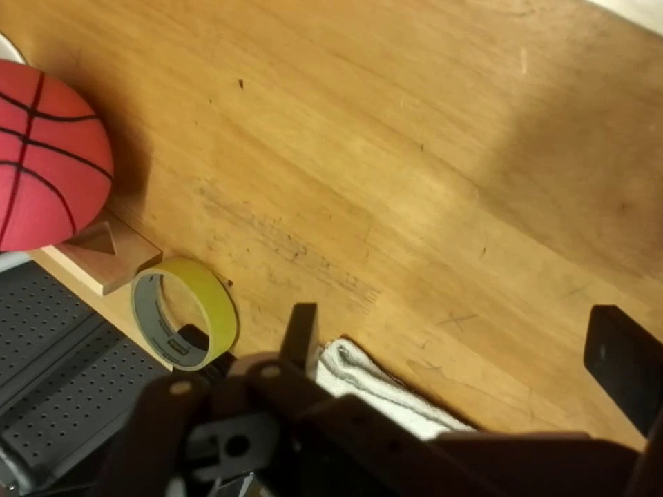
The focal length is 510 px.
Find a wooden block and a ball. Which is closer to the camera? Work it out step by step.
Wooden block: at (106, 254), depth ≈ 36.5 cm
Ball: at (14, 164), depth ≈ 27.7 cm
Compare the depths: 27.7 < 36.5
Closer to the camera: ball
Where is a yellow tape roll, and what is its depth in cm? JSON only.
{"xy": [177, 347], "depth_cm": 39.8}
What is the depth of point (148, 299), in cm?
39.4
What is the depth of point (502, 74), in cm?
20.5
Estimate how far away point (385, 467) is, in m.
0.080
